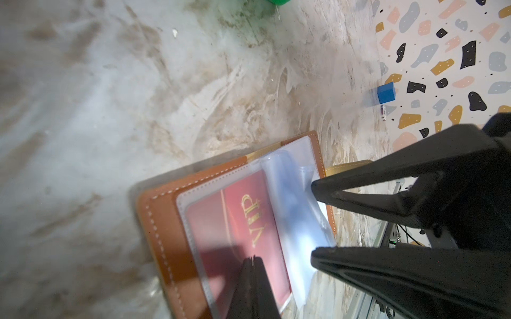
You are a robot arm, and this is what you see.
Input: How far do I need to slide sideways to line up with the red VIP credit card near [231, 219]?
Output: Left 1.1 cm
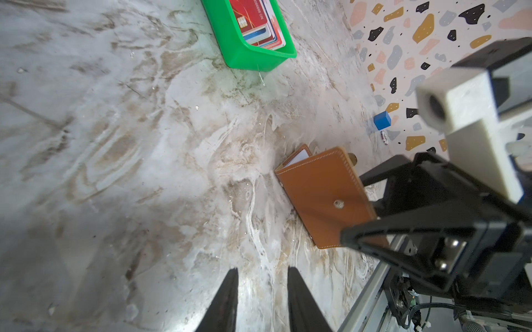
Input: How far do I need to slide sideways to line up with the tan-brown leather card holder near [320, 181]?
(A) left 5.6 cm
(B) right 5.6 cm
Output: B
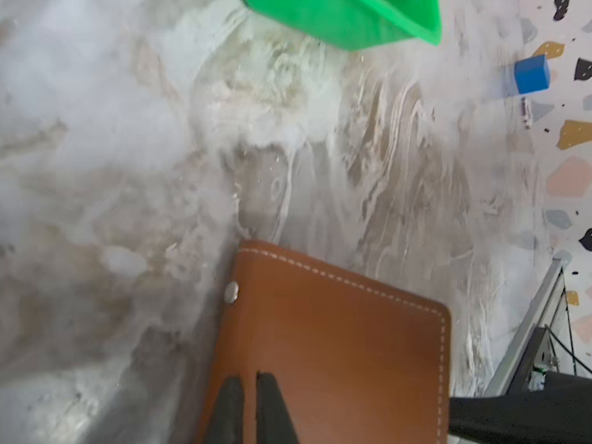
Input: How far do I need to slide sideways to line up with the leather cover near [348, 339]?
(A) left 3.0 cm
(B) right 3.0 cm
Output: B
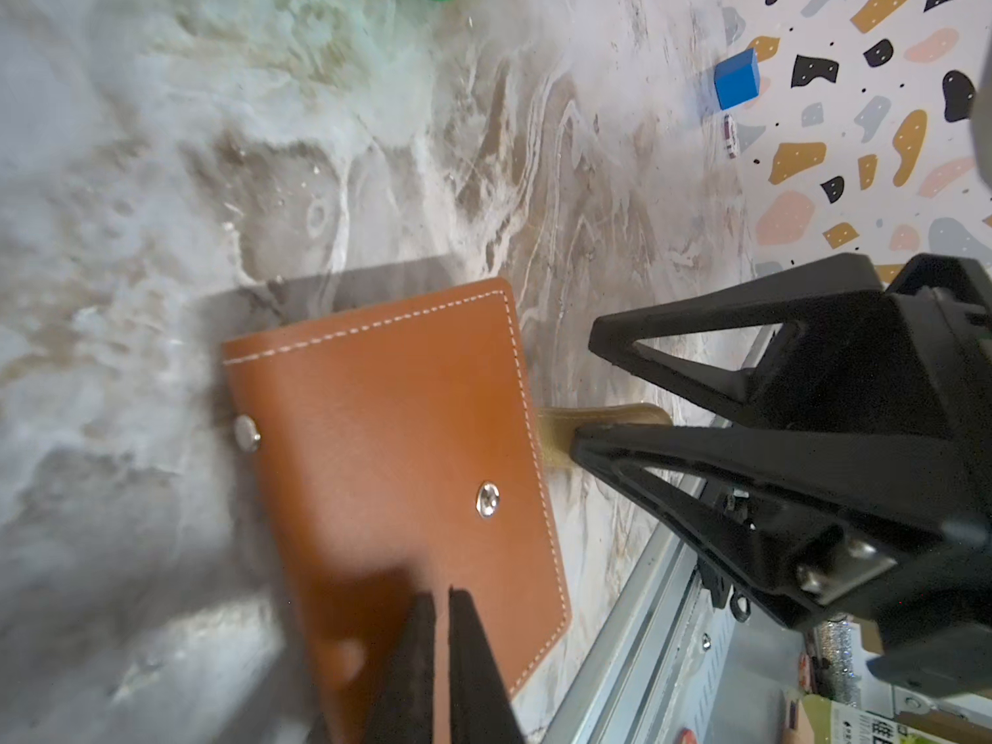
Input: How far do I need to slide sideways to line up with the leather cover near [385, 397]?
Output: Left 1.2 cm
